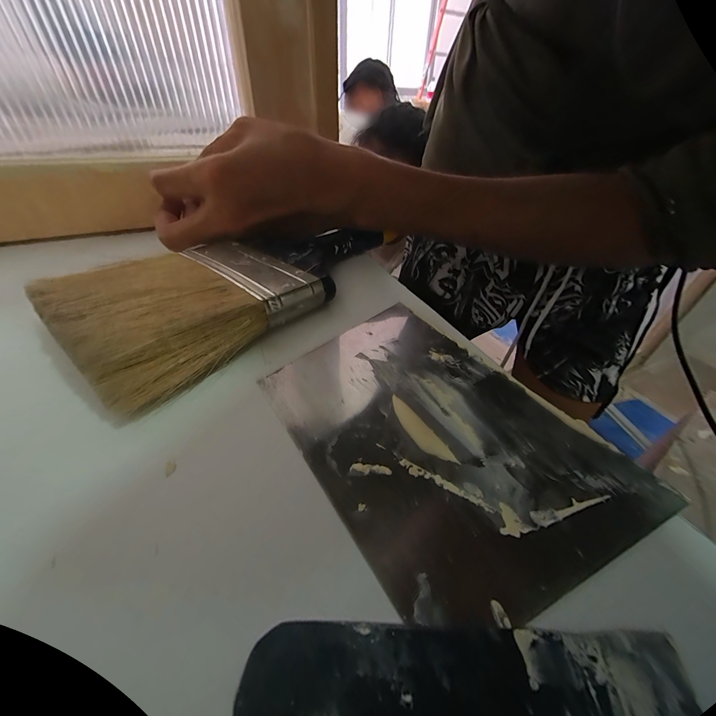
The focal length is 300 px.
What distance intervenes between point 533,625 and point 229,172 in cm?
23.9

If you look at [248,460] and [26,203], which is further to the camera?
[26,203]

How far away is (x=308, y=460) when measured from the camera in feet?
0.351

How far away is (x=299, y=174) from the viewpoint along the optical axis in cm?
19.9

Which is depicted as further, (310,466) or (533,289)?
(533,289)

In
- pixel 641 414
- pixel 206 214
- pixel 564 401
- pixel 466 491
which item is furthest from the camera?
pixel 641 414

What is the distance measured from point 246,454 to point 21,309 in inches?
6.61

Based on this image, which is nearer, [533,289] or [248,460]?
[248,460]

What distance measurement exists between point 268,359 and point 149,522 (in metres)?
0.076

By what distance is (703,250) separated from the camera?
0.206 m

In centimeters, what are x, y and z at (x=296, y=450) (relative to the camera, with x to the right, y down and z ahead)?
(-2.2, 3.4, 11.0)

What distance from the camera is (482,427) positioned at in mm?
120

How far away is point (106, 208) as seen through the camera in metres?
0.244

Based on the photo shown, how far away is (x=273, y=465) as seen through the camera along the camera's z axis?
0.343 ft

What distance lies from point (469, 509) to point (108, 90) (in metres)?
0.792

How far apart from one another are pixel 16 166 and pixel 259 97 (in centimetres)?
18.0

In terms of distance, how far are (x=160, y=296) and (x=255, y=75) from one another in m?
0.220

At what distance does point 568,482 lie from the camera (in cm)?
10.3

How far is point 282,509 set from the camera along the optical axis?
0.092 meters

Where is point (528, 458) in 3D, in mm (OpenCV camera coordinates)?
(62, 36, 110)

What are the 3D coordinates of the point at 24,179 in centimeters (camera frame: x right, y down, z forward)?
(-23.6, -12.7, 21.4)

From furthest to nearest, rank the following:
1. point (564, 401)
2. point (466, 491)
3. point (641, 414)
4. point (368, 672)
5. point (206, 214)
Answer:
point (641, 414)
point (564, 401)
point (206, 214)
point (466, 491)
point (368, 672)

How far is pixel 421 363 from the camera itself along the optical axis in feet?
0.483
